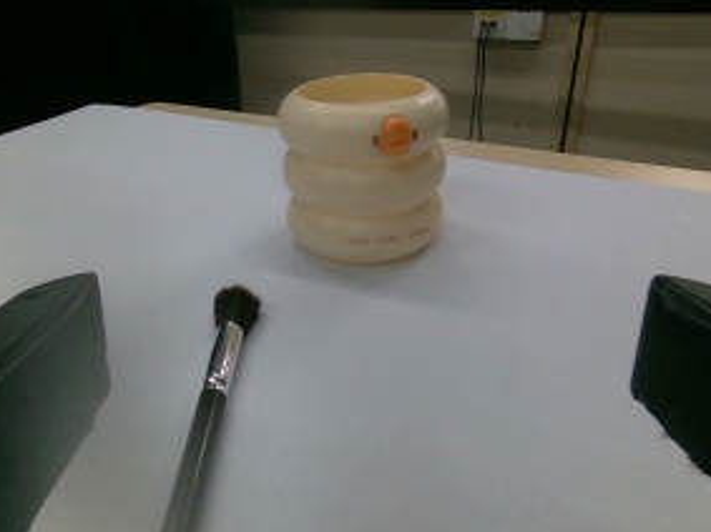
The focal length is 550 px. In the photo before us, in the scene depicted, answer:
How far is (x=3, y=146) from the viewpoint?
57.4 cm

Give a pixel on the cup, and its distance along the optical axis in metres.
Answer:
[365,166], 0.311 metres

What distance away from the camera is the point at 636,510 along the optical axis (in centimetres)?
20.1

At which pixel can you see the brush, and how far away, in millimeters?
(207, 412), 229 millimeters

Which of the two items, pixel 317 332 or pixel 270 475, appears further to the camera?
pixel 317 332

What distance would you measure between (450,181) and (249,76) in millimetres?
1627

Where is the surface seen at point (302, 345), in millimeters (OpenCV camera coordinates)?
(-28, 41, 281)

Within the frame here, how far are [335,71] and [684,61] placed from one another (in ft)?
3.133

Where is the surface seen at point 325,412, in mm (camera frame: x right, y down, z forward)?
(-14, 65, 242)

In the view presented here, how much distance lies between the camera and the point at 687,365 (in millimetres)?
78

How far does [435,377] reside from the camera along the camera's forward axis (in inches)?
10.25

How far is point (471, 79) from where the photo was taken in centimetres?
156.6

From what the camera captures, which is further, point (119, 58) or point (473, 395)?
point (119, 58)

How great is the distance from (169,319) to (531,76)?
145.1 cm

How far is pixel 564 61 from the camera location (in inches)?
57.57

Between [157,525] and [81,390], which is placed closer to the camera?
[81,390]

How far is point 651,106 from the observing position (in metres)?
1.427

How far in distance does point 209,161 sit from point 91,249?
17.4 centimetres

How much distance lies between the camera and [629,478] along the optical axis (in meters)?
0.213
